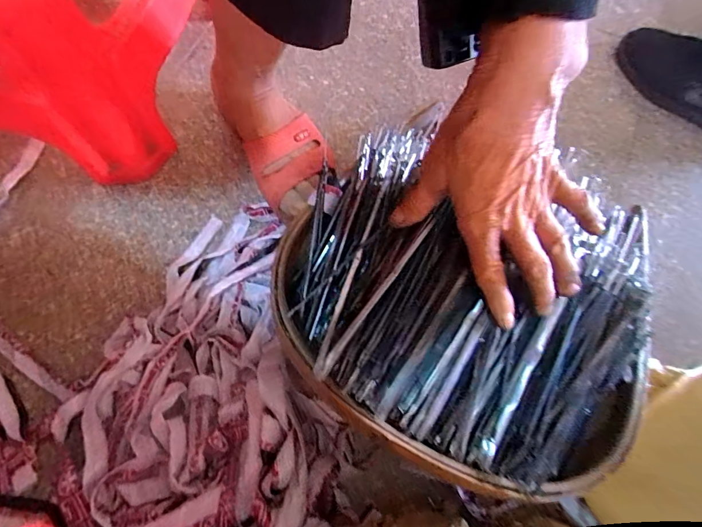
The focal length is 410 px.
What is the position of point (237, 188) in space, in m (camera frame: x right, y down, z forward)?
(-0.142, -0.094, 0.515)

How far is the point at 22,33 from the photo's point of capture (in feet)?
1.147

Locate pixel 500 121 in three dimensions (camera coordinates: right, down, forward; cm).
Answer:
(8.3, -7.9, 22.8)

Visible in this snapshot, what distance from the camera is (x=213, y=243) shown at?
490 mm

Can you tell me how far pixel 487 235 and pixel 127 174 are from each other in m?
0.443

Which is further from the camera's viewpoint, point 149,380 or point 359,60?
point 359,60

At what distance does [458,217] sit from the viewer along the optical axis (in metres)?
0.267

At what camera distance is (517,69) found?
0.213 m

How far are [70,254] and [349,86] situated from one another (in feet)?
1.347

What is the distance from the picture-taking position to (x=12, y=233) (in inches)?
19.10

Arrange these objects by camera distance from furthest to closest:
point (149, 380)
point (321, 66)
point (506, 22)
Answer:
1. point (321, 66)
2. point (149, 380)
3. point (506, 22)

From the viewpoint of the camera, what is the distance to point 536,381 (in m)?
0.307

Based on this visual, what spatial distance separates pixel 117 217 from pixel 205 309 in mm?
190

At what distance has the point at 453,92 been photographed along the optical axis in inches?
22.59

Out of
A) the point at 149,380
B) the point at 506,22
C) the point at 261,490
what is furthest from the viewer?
the point at 149,380

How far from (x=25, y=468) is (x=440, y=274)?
0.449 meters

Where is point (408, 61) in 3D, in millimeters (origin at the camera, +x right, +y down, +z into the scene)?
(82, -288, 584)

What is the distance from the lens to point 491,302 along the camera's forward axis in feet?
0.936

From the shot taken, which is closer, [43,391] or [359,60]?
[43,391]

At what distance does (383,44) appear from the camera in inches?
23.21

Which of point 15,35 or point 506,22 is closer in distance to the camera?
point 506,22

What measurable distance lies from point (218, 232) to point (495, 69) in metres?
0.371

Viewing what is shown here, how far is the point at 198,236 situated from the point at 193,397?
7.63 inches
